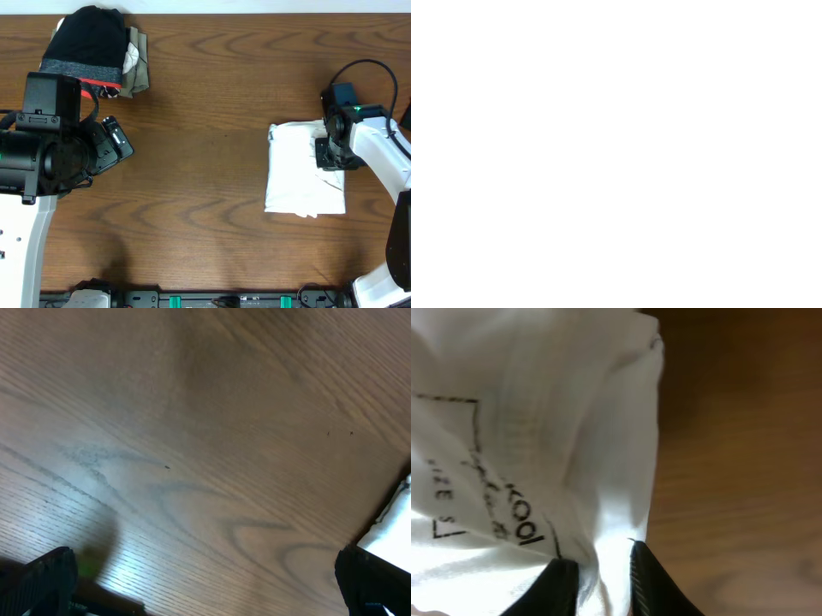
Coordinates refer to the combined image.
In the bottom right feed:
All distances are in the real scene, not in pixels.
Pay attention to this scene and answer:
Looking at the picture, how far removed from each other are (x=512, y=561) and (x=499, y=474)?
34mm

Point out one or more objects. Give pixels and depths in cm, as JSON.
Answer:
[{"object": "white shirt", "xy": [486, 436], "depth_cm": 10.3}]

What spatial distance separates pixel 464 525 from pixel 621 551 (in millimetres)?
63

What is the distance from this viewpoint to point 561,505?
0.356 ft

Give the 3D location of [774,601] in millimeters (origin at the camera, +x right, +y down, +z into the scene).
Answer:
(113, 100, 206)

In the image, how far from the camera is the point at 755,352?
127 mm

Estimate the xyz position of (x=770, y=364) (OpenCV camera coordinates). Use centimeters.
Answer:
(7.0, -4.4, 13.1)

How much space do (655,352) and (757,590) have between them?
0.17 meters

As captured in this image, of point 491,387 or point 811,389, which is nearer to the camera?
point 491,387

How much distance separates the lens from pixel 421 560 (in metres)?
0.10

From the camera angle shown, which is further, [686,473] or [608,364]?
[686,473]

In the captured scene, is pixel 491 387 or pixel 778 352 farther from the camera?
pixel 778 352

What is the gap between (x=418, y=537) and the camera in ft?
0.32

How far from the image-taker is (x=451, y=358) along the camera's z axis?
0.318 feet

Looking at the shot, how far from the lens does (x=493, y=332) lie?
0.10 m

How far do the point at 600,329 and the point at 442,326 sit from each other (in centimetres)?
5.4

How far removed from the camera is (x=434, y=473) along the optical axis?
0.09m

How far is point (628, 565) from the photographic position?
0.12 meters
